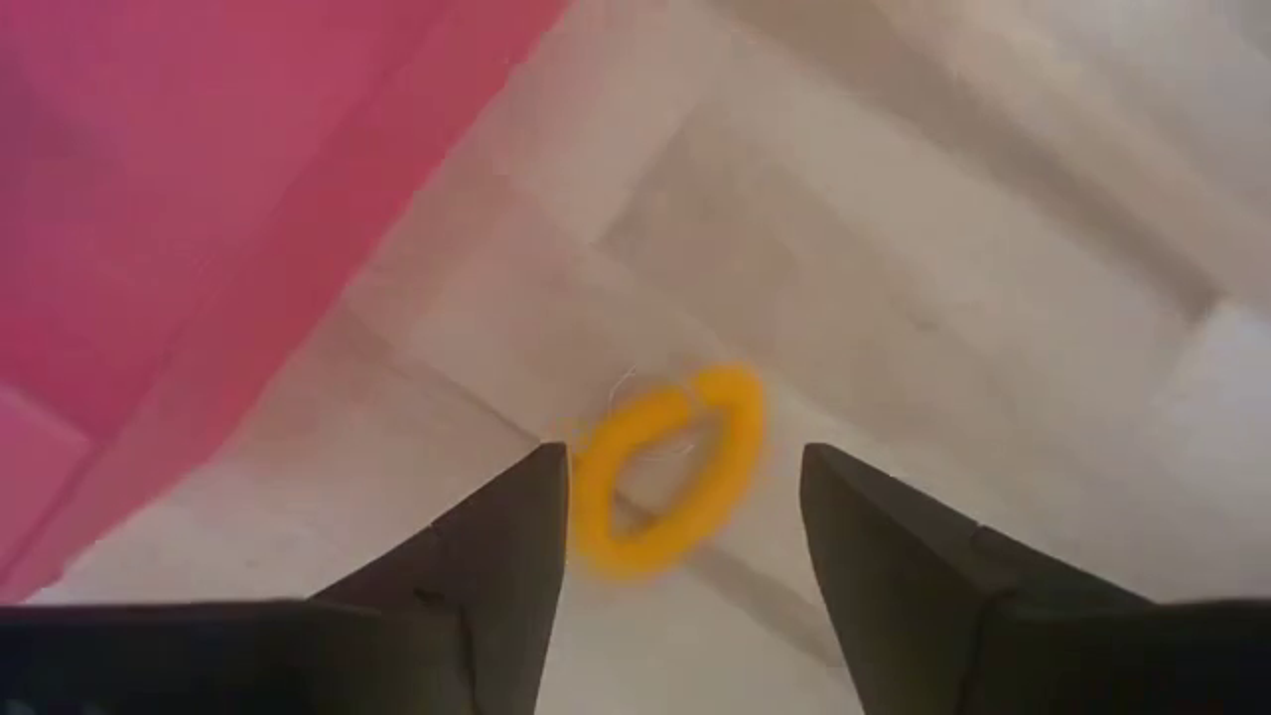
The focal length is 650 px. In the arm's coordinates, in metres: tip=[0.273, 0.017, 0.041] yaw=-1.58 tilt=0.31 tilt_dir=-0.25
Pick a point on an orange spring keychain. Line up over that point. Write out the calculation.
Orange spring keychain: at (725, 390)
Where the gripper would land: (653, 415)
Offset right in the image: about 0.020 m
Offset up in the image: about 0.006 m
Image right, in the arm's axes = (cos(yaw), sin(yaw)) = (cos(-1.58), sin(-1.58)) = (-0.009, -1.000)
Image up, in the arm's axes = (-sin(yaw), cos(yaw)) = (1.000, -0.009)
Move = offset right * image right + offset up * image up = 0.020 * (-0.009, -1.000) + 0.006 * (1.000, -0.009) = (0.006, -0.020) m
Target = tip + move = (0.273, 0.017) + (0.006, -0.020) = (0.279, -0.003) m
Distance to move = sqrt(0.006^2 + (-0.020)^2) = 0.021 m
Already lined up (within 0.02 m)? 0.021 >= 0.02, so no
